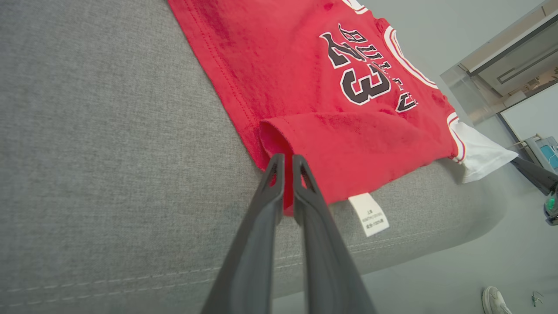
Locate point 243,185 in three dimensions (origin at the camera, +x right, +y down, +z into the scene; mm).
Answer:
(-23, 22, 139)

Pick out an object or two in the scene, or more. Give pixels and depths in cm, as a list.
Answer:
- shoe (495, 301): 73.6 cm

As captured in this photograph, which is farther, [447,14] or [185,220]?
[447,14]

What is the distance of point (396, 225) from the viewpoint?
217 mm

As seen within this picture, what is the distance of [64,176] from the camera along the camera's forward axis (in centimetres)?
9.5

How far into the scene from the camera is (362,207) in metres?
0.164

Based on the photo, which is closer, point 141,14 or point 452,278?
point 141,14

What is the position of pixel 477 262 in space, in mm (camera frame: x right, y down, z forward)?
(868, 486, 878)

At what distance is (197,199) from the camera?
0.123m

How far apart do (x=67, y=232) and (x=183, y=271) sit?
5.7 centimetres

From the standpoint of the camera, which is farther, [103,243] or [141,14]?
[141,14]

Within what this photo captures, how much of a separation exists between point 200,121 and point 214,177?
0.121ft

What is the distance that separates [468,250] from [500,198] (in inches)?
27.05

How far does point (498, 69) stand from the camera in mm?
3197

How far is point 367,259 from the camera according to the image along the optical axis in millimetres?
190

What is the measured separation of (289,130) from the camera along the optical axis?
143 mm

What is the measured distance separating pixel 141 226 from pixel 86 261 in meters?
0.026

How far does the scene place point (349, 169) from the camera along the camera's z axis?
17.0cm
